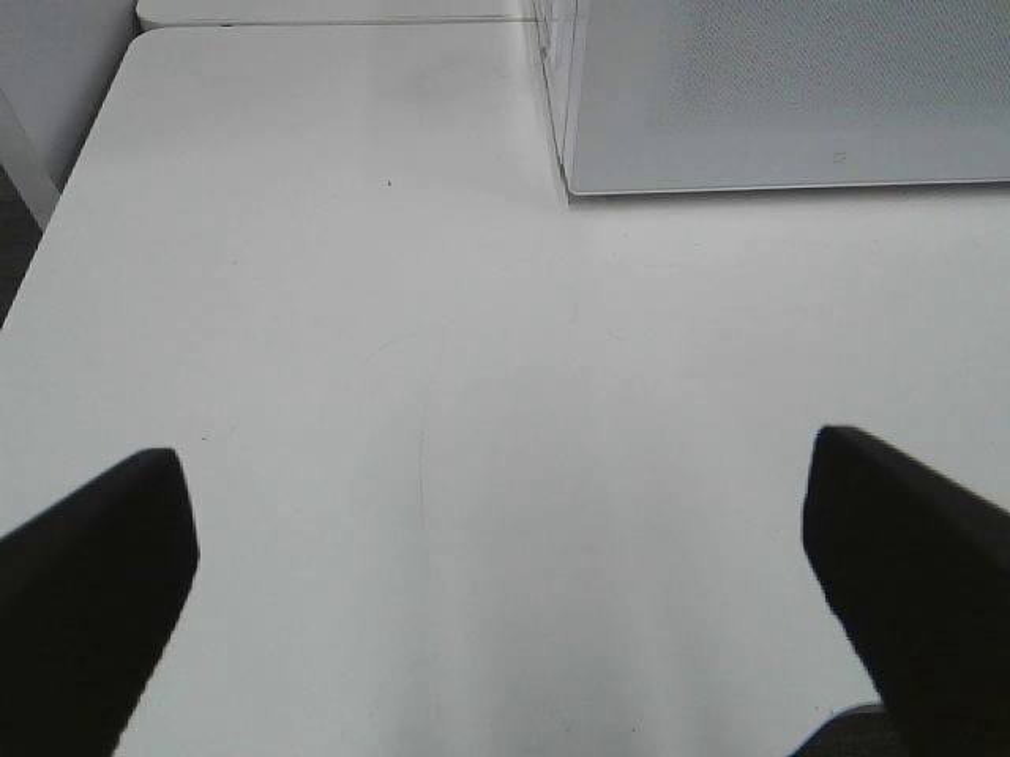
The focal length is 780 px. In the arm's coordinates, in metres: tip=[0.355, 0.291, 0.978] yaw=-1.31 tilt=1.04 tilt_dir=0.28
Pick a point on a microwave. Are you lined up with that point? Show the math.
Microwave: at (679, 95)
Where the gripper would land if lowered vertically: below the image
Error right in the image ≈ 0.106 m
Error up in the image ≈ 0.359 m
Image right, in the arm's axes = (cos(yaw), sin(yaw)) = (cos(-1.31), sin(-1.31)) = (0.258, -0.966)
Image up, in the arm's axes = (-sin(yaw), cos(yaw)) = (0.966, 0.258)
Move = error right × image right + error up × image up = 0.106 × (0.258, -0.966) + 0.359 × (0.966, 0.258) = (0.374, -0.010) m
Goal = tip + move = (0.355, 0.291) + (0.374, -0.010) = (0.729, 0.281) m
Length of the move = √(0.374² + (-0.010)²) = 0.374 m
Lined up (within 0.02 m)? 0.374 ≥ 0.02, so no
